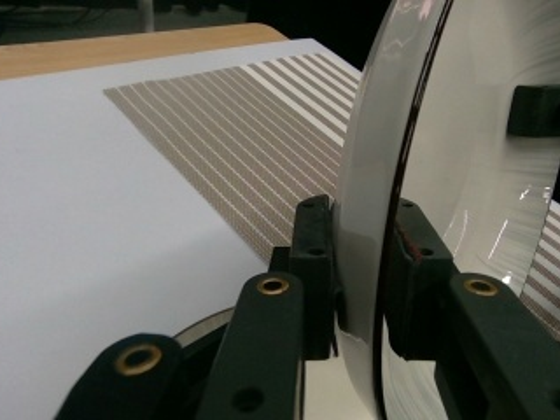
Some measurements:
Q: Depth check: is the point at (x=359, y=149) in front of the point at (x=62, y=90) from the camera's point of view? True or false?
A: true
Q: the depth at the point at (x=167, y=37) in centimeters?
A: Maybe 48.1 cm.
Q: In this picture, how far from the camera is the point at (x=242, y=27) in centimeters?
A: I'd say 55.2 cm.
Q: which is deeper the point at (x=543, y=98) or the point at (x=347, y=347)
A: The point at (x=543, y=98) is further.
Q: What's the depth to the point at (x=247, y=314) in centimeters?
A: Around 6.4 cm.
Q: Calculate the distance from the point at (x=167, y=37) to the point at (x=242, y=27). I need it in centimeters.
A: They're about 12.1 cm apart.
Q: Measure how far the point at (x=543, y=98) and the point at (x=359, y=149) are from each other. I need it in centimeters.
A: Somewhere around 13.9 cm.
